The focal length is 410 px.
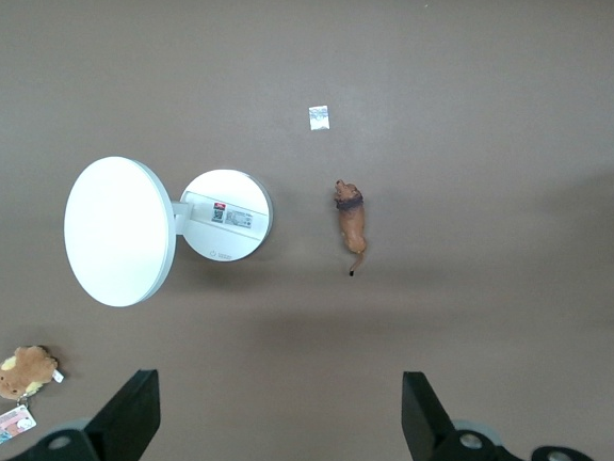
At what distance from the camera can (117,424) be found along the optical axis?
11.8cm

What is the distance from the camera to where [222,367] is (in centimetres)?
58.0

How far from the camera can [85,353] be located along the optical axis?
0.588m

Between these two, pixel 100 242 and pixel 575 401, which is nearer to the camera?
pixel 100 242

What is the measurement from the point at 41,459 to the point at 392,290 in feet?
1.613

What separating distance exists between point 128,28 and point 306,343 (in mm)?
479

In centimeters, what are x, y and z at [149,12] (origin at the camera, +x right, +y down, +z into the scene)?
(-20.4, -28.2, 52.7)

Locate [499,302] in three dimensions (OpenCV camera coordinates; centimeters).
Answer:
(25.7, 9.6, 55.1)

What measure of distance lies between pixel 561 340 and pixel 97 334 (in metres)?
0.639

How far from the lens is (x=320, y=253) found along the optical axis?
0.555 metres

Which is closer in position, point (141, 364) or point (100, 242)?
point (100, 242)

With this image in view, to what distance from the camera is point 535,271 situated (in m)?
0.544

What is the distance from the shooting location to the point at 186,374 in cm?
58.4

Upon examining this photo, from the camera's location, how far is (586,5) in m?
0.502

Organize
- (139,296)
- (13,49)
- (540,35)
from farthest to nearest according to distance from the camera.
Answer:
1. (13,49)
2. (540,35)
3. (139,296)

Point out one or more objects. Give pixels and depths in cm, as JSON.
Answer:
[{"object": "orange-brown lion statue", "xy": [351, 225], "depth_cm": 50.1}, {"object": "white stand", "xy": [225, 216], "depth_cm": 52.8}]

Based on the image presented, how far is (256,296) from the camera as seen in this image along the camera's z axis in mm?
566

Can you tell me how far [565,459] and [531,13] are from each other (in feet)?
1.863
